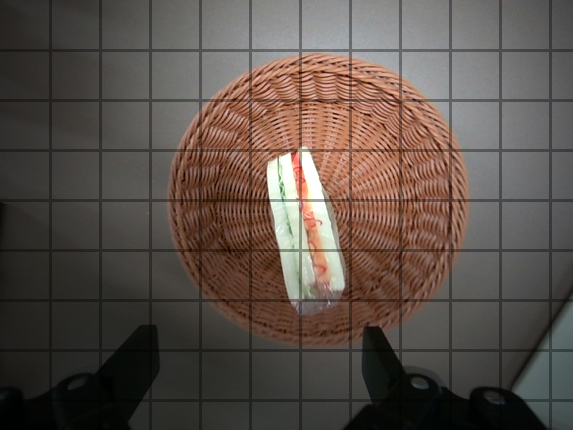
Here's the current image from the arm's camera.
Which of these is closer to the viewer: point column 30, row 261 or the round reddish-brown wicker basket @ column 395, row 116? The round reddish-brown wicker basket @ column 395, row 116
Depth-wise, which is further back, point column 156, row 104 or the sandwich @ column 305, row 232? Point column 156, row 104
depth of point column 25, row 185 40.8 centimeters
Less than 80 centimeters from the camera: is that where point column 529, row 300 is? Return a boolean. True
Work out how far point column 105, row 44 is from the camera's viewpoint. 36.3 centimeters
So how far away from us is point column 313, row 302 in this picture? 27.8 centimeters
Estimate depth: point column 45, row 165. 40.0 centimeters
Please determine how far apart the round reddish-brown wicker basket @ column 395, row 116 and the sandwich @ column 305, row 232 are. 14.3 centimeters
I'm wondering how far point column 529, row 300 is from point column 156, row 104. 47.9 centimeters
